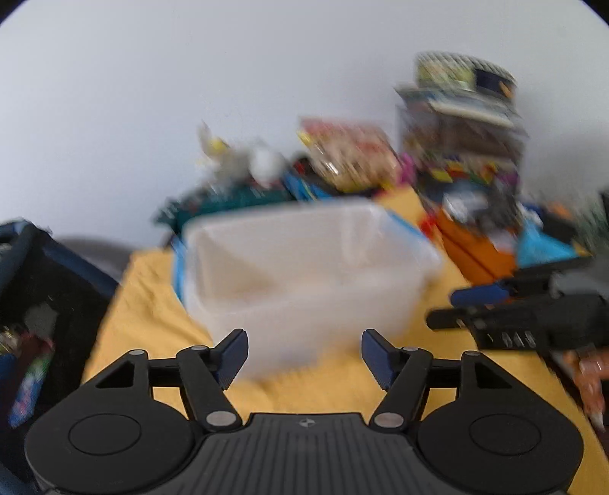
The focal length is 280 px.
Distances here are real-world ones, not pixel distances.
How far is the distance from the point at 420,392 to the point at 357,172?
0.596 metres

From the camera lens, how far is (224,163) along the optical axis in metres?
0.589

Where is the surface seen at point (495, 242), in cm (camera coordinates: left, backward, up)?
(-32.9, -40.6, 4.8)

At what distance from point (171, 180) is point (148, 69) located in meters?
0.334

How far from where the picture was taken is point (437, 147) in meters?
0.558

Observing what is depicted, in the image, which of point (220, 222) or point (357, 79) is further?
point (357, 79)

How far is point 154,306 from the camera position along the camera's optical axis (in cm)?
39.3

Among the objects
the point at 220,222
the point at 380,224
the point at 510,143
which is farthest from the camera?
the point at 510,143

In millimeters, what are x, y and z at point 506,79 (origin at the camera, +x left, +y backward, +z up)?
(-429, -382, 406)

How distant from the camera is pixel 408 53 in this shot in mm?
596

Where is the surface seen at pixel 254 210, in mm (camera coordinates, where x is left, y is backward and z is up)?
(110, -609, 131)

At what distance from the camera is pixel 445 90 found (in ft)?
1.429

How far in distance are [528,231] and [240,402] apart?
44.3cm

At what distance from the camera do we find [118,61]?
18.81 inches

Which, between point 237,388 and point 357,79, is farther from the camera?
point 357,79

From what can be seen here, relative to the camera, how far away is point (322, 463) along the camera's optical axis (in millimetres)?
47

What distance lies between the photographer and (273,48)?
1.831 feet

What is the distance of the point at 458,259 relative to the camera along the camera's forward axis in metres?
0.508

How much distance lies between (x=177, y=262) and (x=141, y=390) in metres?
0.219

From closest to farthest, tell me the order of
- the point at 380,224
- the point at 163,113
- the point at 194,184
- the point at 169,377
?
1. the point at 169,377
2. the point at 380,224
3. the point at 163,113
4. the point at 194,184

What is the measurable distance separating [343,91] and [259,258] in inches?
22.03

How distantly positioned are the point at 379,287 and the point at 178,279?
7.31 inches

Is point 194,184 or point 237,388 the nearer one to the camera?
point 237,388
